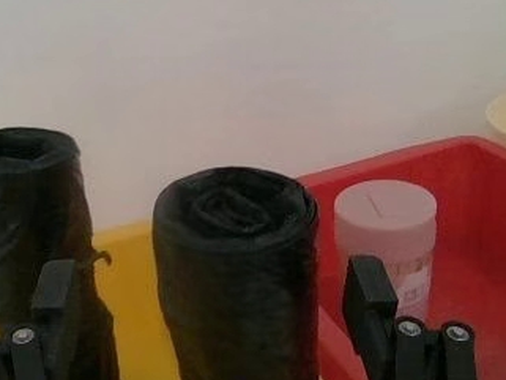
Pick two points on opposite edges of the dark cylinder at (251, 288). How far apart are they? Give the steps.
Real size ≈ 4.5 cm
Endpoints: (158, 290), (314, 288)
Size in pixels = sqrt((314 - 158)^2 + (290 - 288)^2) = 156 px
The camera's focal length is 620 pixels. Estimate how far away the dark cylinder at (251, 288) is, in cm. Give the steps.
Distance from the camera = focal length * real size / size in pixels = 620 * 4.5 / 156 = 17.9 cm
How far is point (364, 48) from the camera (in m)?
0.466
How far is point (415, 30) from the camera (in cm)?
47.9
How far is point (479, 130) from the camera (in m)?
0.545
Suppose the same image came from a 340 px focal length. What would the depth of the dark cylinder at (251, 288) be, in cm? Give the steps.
Distance from the camera = focal length * real size / size in pixels = 340 * 4.5 / 156 = 9.8 cm
